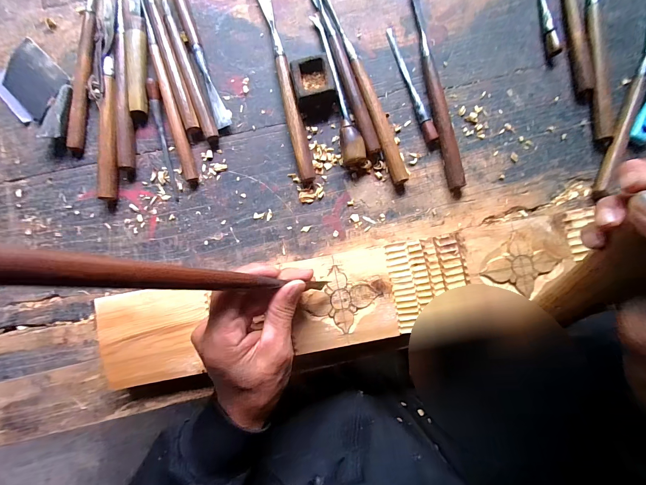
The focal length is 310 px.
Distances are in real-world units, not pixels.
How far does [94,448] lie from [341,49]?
3.665 ft

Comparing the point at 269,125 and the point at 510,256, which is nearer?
the point at 510,256

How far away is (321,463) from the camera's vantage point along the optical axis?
355 millimetres

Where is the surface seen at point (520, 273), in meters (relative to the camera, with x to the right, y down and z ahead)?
(0.217, 0.034, 0.332)

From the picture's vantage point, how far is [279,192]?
369 millimetres

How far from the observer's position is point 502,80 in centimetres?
37.2

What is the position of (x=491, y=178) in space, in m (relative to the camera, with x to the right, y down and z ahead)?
(0.205, -0.078, 0.365)

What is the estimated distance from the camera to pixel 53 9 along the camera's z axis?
0.38 meters

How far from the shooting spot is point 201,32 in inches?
14.84

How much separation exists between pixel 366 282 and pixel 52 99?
16.64 inches

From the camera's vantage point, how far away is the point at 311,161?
362mm

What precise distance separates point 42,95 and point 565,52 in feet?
2.10

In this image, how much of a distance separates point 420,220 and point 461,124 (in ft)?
0.43

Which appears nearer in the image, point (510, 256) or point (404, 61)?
point (510, 256)

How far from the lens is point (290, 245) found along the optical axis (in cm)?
36.6

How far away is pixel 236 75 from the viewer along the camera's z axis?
37.5 centimetres

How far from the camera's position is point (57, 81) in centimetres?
36.3

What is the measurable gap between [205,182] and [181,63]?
0.482 ft

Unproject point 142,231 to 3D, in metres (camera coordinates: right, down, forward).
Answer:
(-0.216, -0.013, 0.371)

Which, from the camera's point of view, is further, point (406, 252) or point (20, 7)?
point (20, 7)

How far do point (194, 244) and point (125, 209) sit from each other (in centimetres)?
9.5
